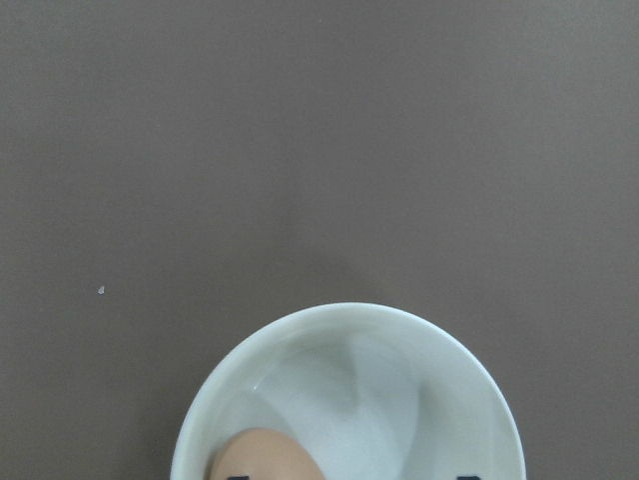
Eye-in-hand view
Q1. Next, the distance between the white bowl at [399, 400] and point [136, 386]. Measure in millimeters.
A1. Just about 112 millimeters.

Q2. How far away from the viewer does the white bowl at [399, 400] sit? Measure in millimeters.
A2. Roughly 201 millimeters.

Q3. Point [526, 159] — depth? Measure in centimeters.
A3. 22.7 centimeters, roughly.

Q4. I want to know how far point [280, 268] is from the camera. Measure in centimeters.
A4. Maybe 20.8 centimeters.

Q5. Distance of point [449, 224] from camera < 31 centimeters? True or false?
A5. true

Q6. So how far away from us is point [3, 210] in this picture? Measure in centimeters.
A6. It's 20.1 centimeters away.

